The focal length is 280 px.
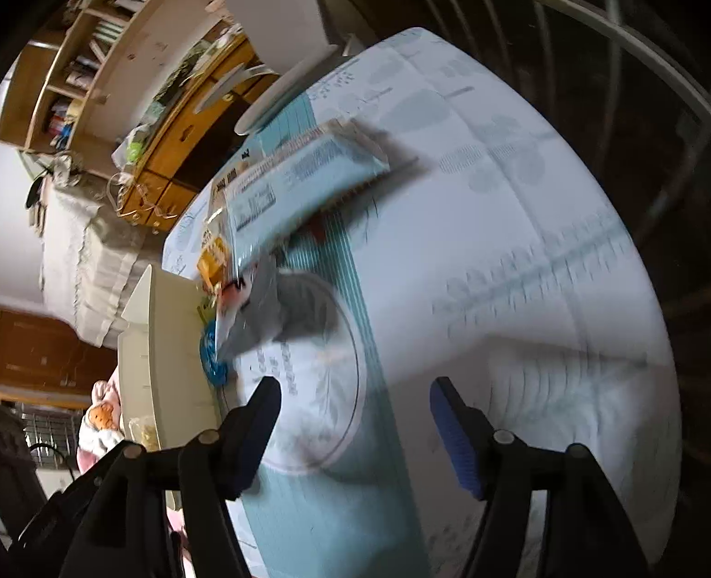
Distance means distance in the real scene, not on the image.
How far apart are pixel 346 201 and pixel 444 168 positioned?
95 millimetres

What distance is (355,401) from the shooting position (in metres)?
0.208

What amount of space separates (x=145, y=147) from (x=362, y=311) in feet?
4.231

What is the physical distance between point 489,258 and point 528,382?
8.6 cm

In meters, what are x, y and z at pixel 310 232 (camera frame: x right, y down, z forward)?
(-0.044, -0.056, 0.271)

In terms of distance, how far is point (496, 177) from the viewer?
18.3 cm

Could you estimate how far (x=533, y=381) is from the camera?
0.473 ft

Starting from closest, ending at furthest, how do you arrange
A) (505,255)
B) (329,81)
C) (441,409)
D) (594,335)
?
(441,409) < (594,335) < (505,255) < (329,81)

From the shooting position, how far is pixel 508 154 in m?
0.180

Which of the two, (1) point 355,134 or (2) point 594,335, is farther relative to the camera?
(1) point 355,134

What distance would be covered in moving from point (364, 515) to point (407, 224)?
242mm

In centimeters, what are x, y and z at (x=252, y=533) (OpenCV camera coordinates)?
(-13.2, 30.7, 23.9)

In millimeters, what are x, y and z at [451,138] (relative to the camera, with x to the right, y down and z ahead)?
(82, -131, 210)

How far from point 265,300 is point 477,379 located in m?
0.165

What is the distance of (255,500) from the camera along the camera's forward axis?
0.245 meters

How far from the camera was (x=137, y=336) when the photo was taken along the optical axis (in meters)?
0.428

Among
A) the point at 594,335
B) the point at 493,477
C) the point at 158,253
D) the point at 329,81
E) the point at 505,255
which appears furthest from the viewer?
the point at 158,253

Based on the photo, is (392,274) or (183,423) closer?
(392,274)

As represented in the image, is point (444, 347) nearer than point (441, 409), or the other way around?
point (441, 409)

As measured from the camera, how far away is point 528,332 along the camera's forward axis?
0.153 m

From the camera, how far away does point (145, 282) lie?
1.098ft

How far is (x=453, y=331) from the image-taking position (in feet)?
0.592

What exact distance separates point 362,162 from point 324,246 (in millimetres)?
87
